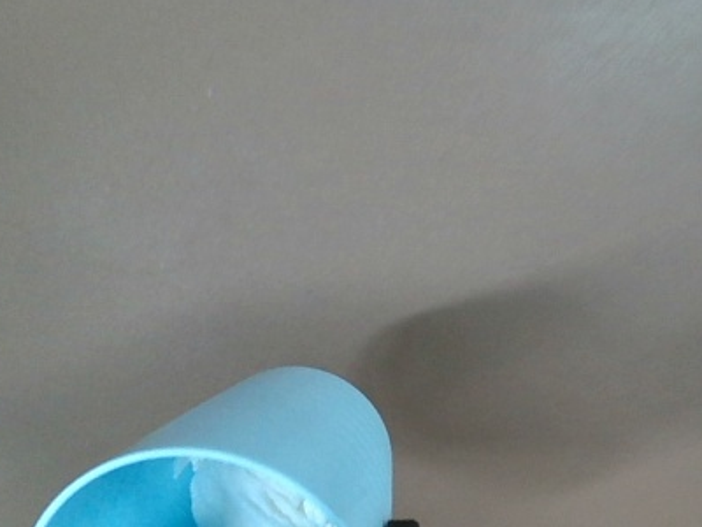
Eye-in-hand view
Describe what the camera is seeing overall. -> A light blue, rounded container lies near the bottom left against a plain grey-brown surface, with its open end partly cut off by the frame. Something white and crumpled-looking is inside it. A soft dark shadow falls on the surface to its right.
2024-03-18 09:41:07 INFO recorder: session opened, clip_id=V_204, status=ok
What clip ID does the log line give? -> V_204
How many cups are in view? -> One.
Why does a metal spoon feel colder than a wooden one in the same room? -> Metal conducts heat away from your hand faster than wood does.
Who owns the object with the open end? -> The photo can't tell me that.
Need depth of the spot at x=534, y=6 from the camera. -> 22.8 cm
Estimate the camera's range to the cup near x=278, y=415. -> 16.0 cm
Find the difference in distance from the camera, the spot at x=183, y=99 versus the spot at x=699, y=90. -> 3.8 cm
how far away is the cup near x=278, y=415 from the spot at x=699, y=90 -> 17.4 cm
